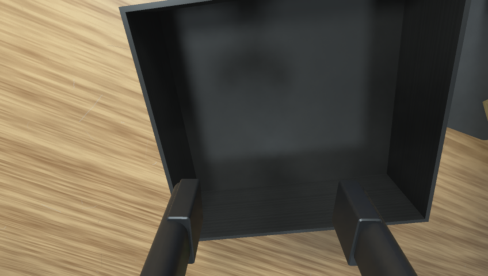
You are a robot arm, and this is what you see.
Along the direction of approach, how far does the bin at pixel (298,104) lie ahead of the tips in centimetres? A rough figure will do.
12
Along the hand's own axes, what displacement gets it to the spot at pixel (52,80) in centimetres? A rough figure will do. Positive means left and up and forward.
17, 2, 12
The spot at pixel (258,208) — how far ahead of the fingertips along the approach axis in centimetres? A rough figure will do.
8
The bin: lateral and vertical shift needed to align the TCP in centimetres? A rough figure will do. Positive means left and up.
-3, 0
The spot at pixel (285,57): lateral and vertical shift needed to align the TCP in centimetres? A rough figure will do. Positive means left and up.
-2, 4
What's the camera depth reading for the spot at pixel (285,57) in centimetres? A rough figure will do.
22
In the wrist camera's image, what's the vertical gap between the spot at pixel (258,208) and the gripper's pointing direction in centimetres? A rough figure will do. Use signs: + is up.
-8
